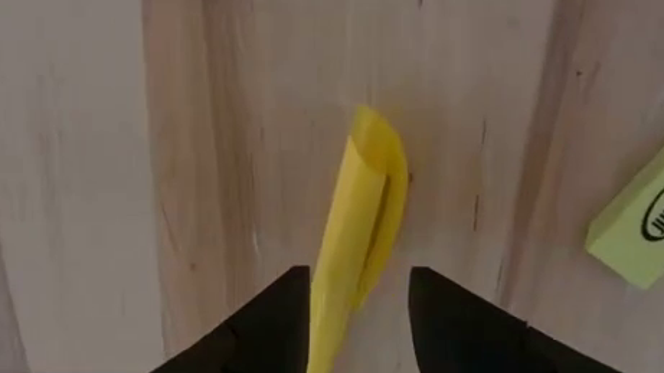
- sensor-to-point (637, 293) distance: 5 inches.
- range to point (74, 310): 5 inches.
- camera range to point (638, 252): 5 inches.
